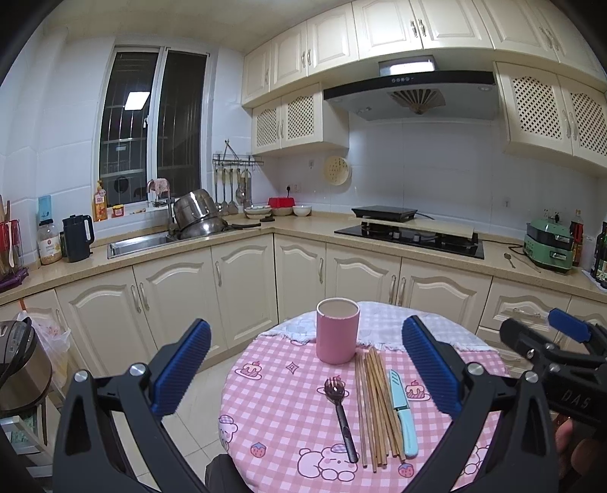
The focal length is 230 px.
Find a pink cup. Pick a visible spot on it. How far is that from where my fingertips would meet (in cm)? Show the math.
Where the fingertips would meet: pixel (305, 314), depth ≈ 13.1 cm
Pink cup: pixel (340, 344), depth ≈ 40.7 cm
Forward = object depth − fingertip depth = 40.7 − 13.1 = 27.6 cm
Right of the fingertips ≈ 6.4 cm
Down from the fingertips ≈ 13.4 cm
Distance = √(forward² + right² + down²) = √(27.6² + 6.4² + 13.4²) = 31.3 cm
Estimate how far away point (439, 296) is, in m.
0.85
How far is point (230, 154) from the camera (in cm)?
170.4
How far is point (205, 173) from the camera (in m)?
1.64
